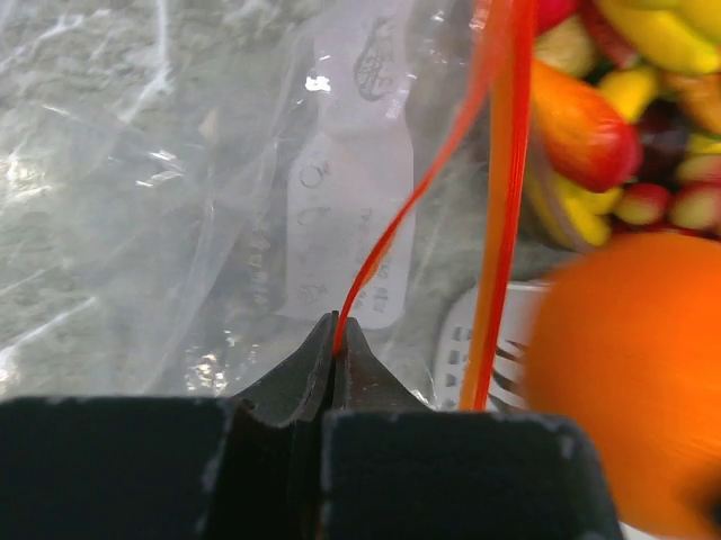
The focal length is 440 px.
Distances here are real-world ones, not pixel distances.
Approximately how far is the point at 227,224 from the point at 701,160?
38.1 centimetres

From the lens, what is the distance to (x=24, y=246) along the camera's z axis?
0.255 metres

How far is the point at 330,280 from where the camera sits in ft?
1.174

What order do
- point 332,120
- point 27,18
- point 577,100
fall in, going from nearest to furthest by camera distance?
point 27,18 → point 577,100 → point 332,120

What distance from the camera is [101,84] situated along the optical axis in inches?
10.45

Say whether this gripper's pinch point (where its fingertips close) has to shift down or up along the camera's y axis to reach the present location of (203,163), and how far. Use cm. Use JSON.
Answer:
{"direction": "up", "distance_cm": 9.2}

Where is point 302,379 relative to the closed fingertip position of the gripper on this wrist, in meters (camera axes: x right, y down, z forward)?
(-0.006, 0.004, -0.059)

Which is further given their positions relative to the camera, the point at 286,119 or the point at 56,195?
the point at 286,119

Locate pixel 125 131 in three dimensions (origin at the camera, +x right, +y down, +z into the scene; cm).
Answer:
(-14.6, -8.9, 27.4)

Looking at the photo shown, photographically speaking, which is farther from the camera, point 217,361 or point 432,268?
point 432,268

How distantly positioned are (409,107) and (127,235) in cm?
24.5

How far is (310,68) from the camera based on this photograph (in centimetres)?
33.0

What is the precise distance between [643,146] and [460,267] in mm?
181

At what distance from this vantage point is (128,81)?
0.893ft

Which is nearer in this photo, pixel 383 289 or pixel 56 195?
pixel 56 195

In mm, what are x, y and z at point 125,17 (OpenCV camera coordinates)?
(-143, -157, 268)

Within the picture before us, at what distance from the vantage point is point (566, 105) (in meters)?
0.305

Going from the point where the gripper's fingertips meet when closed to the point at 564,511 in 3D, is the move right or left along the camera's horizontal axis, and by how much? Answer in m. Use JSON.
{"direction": "right", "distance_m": 0.019}

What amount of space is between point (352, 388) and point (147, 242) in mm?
248

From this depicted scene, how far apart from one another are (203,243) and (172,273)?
2.9 cm

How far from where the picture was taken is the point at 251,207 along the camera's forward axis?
12.58 inches

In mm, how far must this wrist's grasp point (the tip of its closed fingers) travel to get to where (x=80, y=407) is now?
117

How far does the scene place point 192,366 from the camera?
1.018ft

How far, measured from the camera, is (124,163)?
0.906 ft

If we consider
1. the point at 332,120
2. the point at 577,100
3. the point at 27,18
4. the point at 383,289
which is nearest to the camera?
the point at 27,18

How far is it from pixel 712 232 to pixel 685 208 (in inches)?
1.28

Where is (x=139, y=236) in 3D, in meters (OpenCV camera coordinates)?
(-0.143, -0.023, 0.285)
